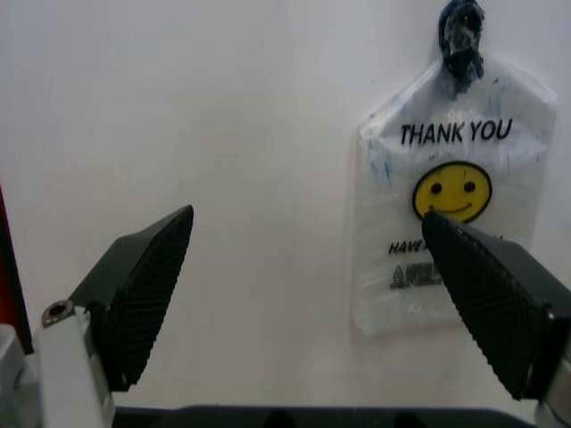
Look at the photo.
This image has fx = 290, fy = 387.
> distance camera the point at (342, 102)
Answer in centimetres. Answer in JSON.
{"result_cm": 47}
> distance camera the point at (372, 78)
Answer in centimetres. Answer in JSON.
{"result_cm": 47}
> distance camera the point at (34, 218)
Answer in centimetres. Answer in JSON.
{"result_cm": 53}
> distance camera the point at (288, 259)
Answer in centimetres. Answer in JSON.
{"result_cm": 53}
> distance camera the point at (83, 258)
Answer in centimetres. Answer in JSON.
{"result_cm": 54}
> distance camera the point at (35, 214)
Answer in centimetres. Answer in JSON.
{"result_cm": 53}
